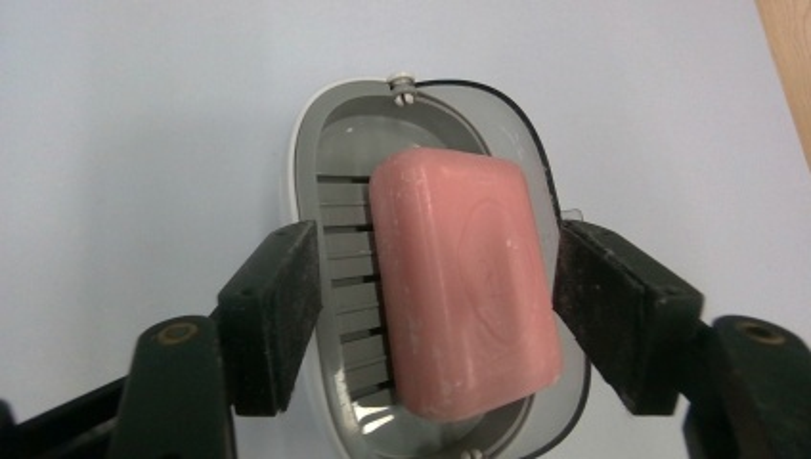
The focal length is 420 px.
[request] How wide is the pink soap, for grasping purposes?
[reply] 4.9 cm
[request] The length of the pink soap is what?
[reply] 7.5 cm
